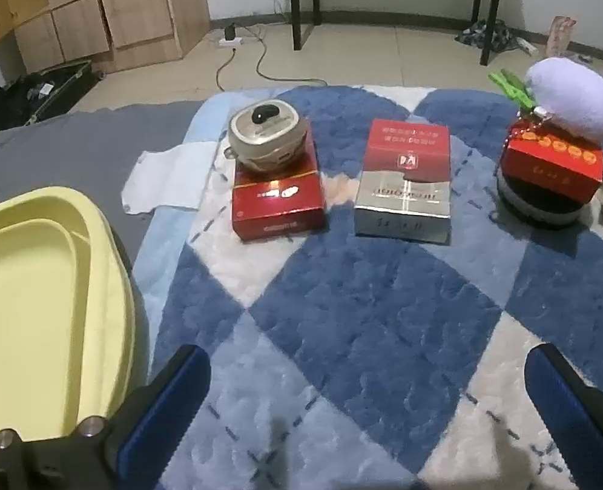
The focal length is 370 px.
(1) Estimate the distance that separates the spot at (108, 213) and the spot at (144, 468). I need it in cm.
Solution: 26.2 cm
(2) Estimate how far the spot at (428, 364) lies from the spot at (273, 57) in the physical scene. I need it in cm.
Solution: 161.0 cm
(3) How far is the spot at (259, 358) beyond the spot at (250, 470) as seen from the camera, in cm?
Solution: 3.5 cm
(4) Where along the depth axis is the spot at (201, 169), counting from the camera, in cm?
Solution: 29.9 cm
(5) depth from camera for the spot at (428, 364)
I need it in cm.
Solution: 18.8 cm
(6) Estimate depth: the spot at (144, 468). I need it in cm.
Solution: 6.9 cm
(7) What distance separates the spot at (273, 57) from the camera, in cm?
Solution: 151.4 cm
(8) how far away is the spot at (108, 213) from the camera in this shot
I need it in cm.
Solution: 28.6 cm
